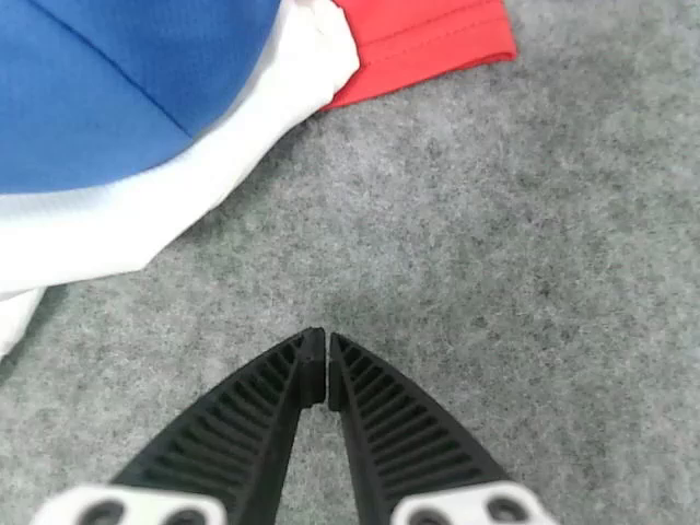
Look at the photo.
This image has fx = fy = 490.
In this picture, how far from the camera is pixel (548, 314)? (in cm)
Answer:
Approx. 13.9 cm
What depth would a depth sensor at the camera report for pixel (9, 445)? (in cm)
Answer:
Approx. 13.5 cm
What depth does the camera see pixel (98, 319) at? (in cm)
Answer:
Approx. 13.9 cm
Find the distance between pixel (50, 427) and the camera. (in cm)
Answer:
Approx. 13.6 cm
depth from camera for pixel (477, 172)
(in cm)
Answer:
Approx. 14.3 cm
